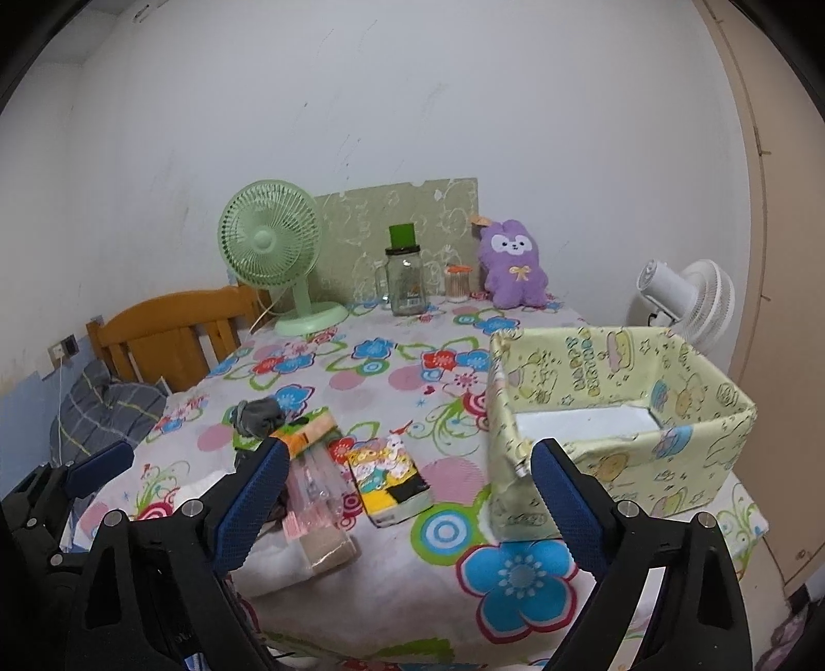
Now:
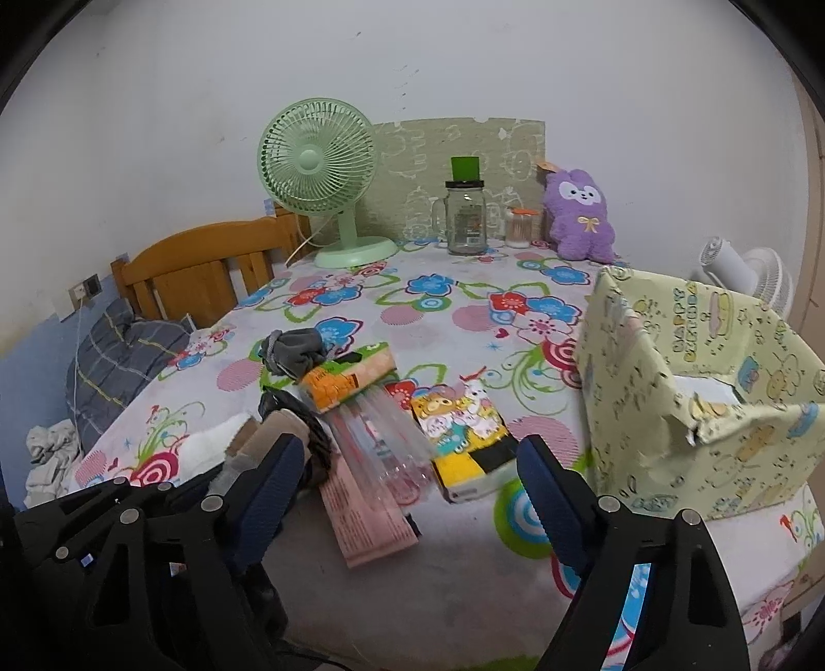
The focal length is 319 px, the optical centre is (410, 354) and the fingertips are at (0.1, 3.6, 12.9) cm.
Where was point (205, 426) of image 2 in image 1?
[192, 480]
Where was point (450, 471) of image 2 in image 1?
[373, 503]
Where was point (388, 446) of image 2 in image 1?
[328, 488]
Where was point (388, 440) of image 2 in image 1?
[328, 484]
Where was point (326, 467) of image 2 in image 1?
[284, 506]
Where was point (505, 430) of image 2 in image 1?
[415, 471]
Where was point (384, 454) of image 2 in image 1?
[325, 494]
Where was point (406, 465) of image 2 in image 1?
[341, 501]
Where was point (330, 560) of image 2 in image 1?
[289, 572]
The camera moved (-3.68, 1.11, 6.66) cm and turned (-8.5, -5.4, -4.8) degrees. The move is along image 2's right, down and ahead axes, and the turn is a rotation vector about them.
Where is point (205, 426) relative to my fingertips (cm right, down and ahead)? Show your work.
In image 1: (192, 480)
Lens distortion: too large to triangulate
Depth ≈ 23.8 cm
Right of the camera ≈ -18.3 cm
Down from the camera ≈ 6.5 cm
From the fingertips = (right, down, depth) − fingertips = (-18.3, 6.5, 23.8) − (0.1, 3.6, 12.9) = (-18.4, 2.9, 10.9) cm
Would the fingertips close on that exact spot? no
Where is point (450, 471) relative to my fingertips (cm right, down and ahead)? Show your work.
In image 1: (373, 503)
Lens distortion: too large to triangulate
Depth ≈ 16.4 cm
Right of the camera ≈ 2.2 cm
Down from the camera ≈ 6.4 cm
From the fingertips = (right, down, depth) − fingertips = (2.2, 6.4, 16.4) − (0.1, 3.6, 12.9) = (2.1, 2.8, 3.5) cm
Would the fingertips close on that exact spot? no
